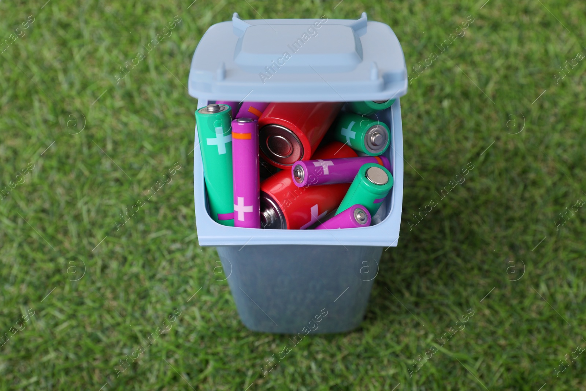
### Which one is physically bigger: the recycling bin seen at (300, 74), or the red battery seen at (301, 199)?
recycling bin

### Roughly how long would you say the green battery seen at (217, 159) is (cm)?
4.8

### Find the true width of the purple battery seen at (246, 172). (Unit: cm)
1.0

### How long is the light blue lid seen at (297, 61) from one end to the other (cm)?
7.9

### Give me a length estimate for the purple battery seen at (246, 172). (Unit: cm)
4.3

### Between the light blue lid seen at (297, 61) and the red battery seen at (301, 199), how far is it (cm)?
5.7

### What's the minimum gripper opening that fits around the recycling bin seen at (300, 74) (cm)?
8.2

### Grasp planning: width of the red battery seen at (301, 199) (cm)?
2.6

